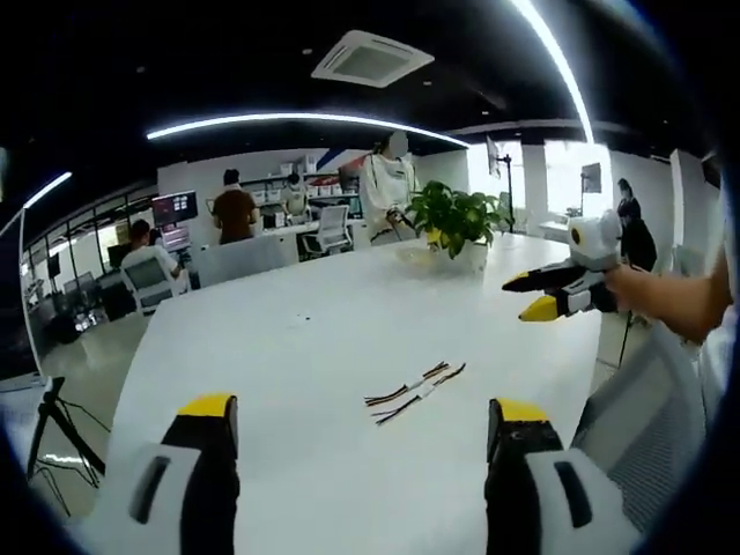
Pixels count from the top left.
depth from camera for the point at 286,264
116.6cm.
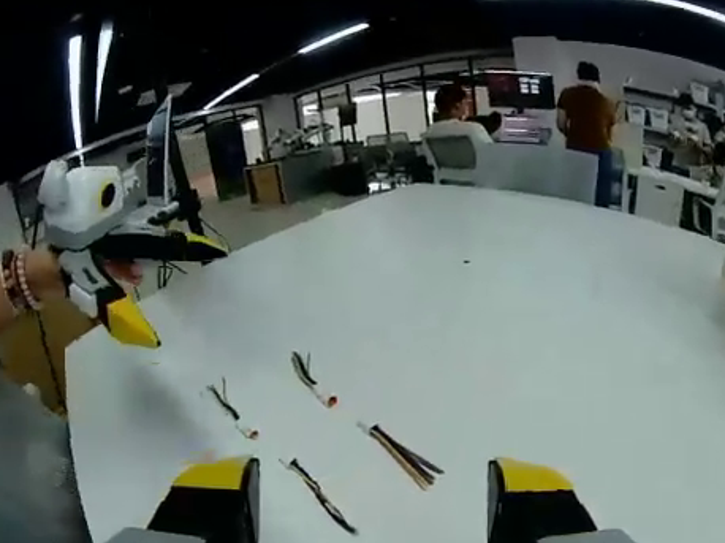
depth from camera for the point at 322,330
39.3cm.
